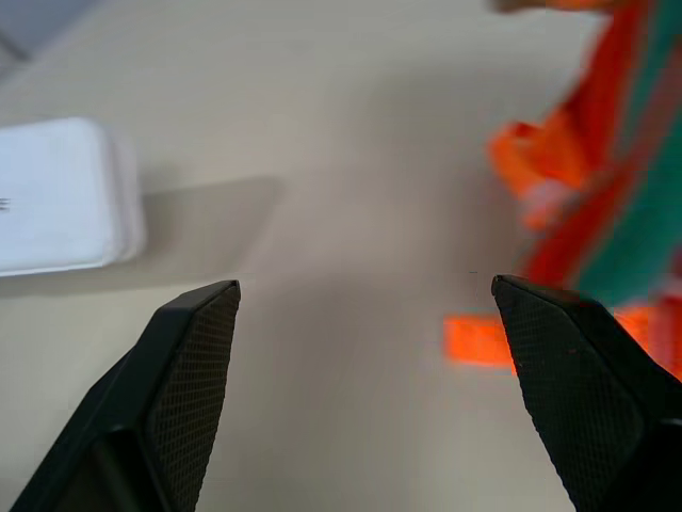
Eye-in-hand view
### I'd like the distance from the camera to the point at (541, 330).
Approximately 7.9 cm.

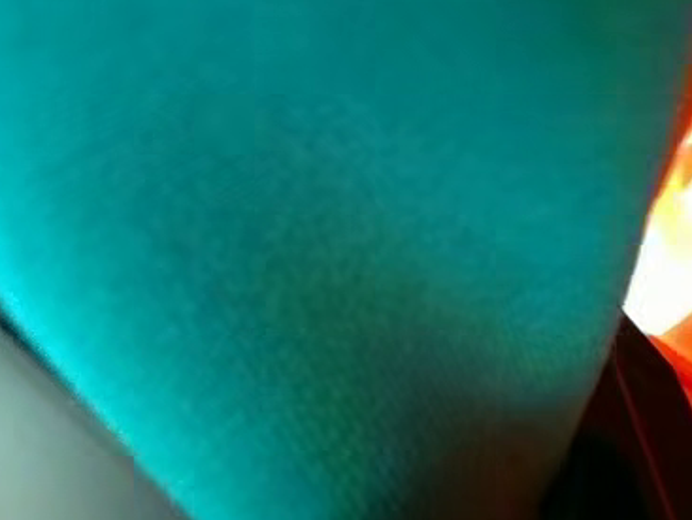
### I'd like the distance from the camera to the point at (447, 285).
Approximately 5.3 cm.

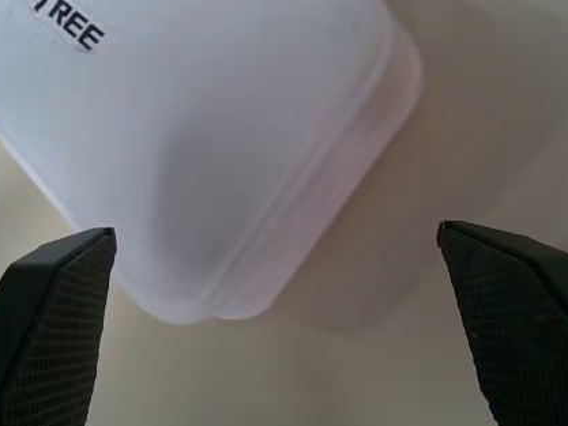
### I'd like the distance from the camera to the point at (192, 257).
Approximately 11.2 cm.

